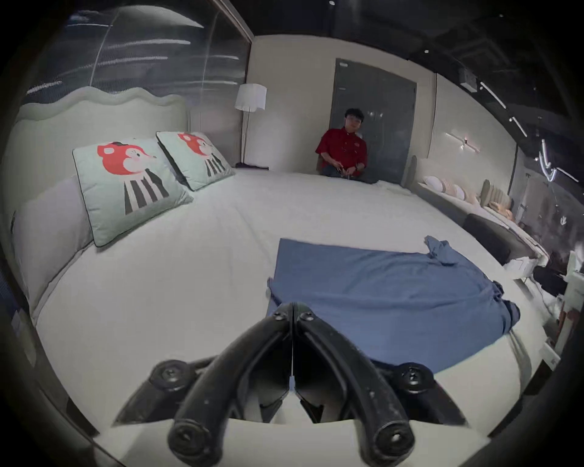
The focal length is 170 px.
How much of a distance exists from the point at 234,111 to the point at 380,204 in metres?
2.337

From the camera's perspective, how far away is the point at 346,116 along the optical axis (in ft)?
4.754

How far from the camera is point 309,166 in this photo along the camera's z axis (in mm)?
2599

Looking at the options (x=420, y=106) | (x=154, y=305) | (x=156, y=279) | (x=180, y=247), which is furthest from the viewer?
(x=420, y=106)

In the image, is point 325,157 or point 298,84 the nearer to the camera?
point 325,157

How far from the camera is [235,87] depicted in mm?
1799

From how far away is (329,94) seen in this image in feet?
6.747

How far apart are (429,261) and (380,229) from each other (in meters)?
0.203

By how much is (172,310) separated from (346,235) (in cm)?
45.0

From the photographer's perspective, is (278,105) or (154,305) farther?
(278,105)

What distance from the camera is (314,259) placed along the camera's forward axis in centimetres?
36.6

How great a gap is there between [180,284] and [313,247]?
296 millimetres

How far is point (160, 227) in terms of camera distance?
420 mm

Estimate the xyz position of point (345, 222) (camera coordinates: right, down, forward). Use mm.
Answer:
(176, -39, 552)

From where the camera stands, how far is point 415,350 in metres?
0.179

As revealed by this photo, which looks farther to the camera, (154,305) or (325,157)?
(325,157)

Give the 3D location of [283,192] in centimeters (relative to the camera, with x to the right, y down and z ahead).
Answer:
(-3.7, -19.0, 77.5)

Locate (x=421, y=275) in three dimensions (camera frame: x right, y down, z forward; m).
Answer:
(0.308, 0.099, 0.331)

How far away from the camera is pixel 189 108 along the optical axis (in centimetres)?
104.2

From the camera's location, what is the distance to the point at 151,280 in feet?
0.843

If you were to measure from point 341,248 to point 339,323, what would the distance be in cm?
21.2

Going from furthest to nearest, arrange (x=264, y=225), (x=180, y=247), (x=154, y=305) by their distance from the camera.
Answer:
1. (x=264, y=225)
2. (x=180, y=247)
3. (x=154, y=305)

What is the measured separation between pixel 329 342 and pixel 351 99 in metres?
3.069
